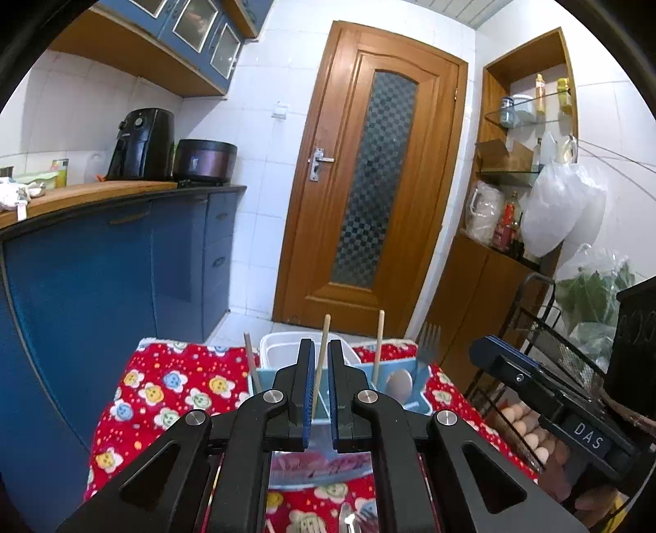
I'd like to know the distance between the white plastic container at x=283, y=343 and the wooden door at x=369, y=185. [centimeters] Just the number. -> 114
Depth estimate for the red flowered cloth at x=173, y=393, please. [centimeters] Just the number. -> 29
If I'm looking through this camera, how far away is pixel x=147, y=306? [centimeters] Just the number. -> 63
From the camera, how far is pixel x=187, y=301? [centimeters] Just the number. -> 92
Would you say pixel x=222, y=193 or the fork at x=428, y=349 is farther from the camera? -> pixel x=222, y=193
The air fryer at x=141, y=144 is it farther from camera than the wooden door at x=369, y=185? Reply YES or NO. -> NO
